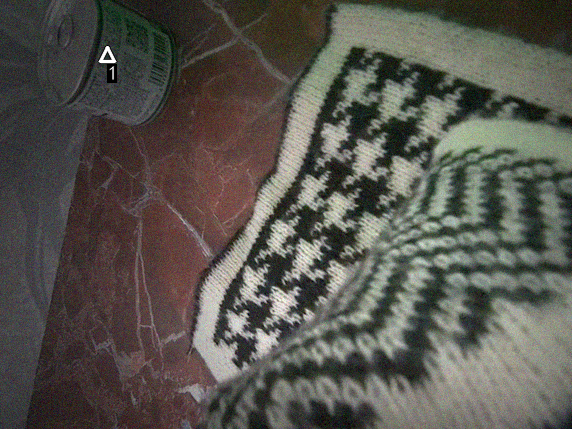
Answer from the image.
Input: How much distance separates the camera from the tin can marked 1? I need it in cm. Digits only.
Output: 23.1
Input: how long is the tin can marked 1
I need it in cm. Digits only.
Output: 9.8
